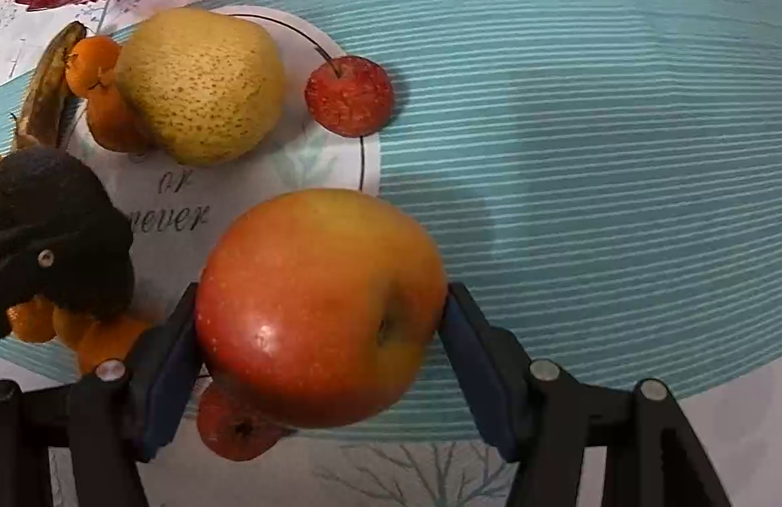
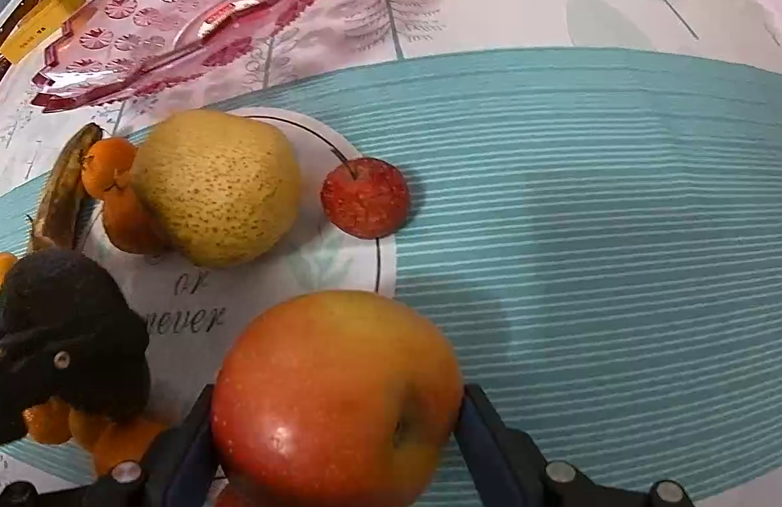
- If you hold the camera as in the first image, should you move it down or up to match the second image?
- up
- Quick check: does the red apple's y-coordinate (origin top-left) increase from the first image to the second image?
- yes
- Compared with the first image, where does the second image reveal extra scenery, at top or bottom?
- top
